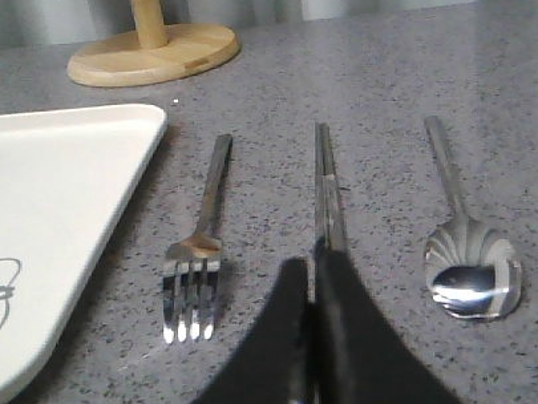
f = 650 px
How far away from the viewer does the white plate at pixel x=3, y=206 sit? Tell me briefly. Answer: It's 35.5 cm away.
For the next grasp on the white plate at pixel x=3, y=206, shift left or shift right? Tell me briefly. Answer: For the white plate at pixel x=3, y=206, it's left.
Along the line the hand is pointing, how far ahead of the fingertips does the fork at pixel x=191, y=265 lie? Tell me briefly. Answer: About 12.7 cm along the axis.
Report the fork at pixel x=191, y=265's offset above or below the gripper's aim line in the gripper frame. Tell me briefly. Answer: Move 7.4 cm down.
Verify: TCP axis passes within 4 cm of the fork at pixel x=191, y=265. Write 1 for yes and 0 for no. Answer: 0
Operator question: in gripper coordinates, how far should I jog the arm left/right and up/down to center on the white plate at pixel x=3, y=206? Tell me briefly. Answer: The gripper should go 16.7 cm left and 9.5 cm down.
